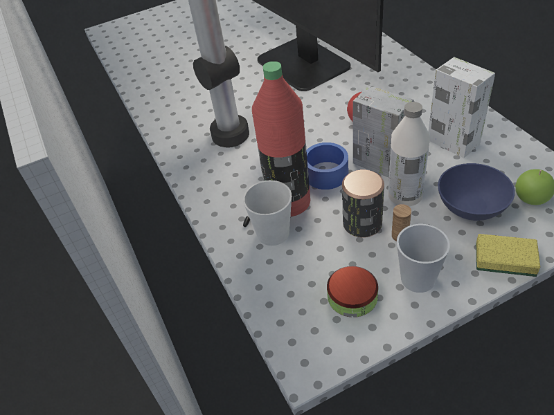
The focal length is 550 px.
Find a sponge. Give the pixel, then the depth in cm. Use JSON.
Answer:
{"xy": [507, 255], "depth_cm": 92.2}

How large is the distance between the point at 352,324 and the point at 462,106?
19.12 inches

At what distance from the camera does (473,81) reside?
1.02 m

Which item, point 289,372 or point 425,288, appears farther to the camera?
point 425,288

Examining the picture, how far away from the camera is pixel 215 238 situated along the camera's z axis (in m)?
1.05

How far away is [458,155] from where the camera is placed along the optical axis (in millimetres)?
1141

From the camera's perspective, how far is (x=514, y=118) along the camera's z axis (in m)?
2.15

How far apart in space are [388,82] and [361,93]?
32.7 centimetres

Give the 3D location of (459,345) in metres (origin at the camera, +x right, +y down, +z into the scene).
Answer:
(0.504, 0.381, 1.506)

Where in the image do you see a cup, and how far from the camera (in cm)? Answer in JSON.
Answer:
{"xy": [269, 203], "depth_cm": 103.5}

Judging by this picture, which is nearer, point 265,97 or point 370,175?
point 265,97

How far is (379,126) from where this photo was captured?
1.04 metres

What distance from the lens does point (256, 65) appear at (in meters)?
1.47

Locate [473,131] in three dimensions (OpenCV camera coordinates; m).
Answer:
(0.396, -0.153, 1.100)

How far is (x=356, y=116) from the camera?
1.06m

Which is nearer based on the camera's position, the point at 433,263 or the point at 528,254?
the point at 433,263

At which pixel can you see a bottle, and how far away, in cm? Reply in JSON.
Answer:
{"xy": [408, 158], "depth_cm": 97.0}

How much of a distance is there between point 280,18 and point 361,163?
708 millimetres

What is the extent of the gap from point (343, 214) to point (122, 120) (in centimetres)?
166.8

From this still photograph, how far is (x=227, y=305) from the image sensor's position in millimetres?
1677
